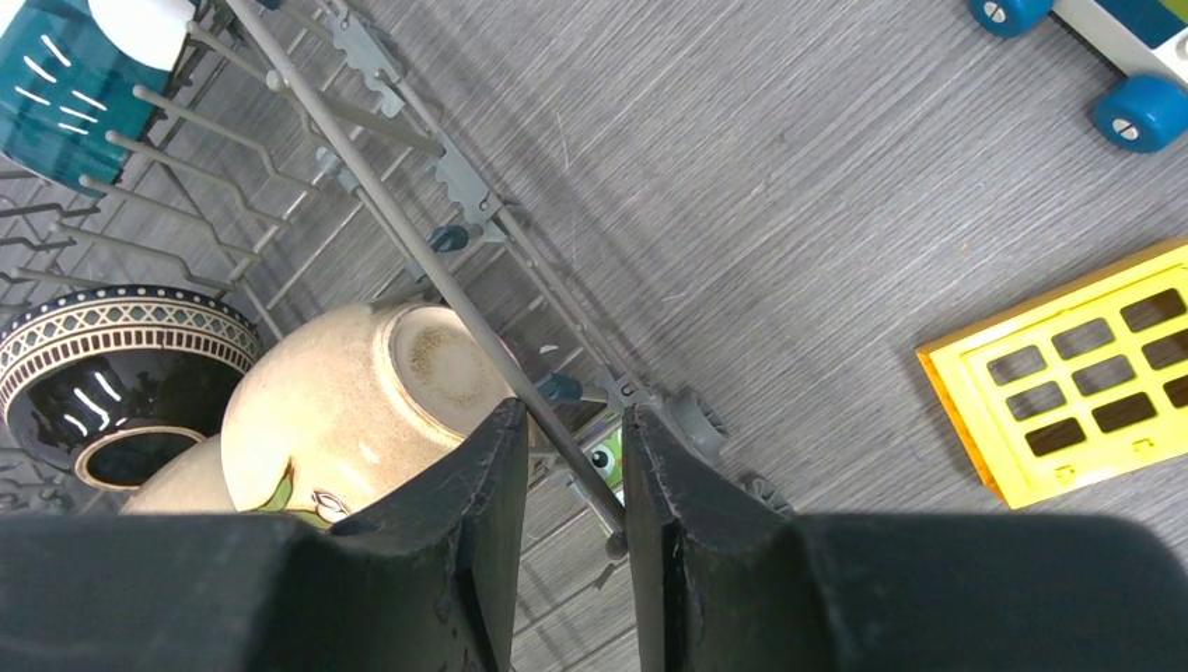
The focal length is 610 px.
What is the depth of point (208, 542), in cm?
3.3
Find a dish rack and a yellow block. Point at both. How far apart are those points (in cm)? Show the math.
Dish rack: pixel (269, 223), depth: about 36.1 cm
Yellow block: pixel (1058, 377), depth: about 21.1 cm
Difference across the image: about 36.6 cm
Depth difference = 36.1 - 21.1 = 15.0 cm
Straight-line distance = sqrt(difference across the image^2 + depth difference^2) = sqrt(36.6^2 + 15.0^2) = 39.6 cm
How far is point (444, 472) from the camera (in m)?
0.097
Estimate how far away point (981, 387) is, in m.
0.220
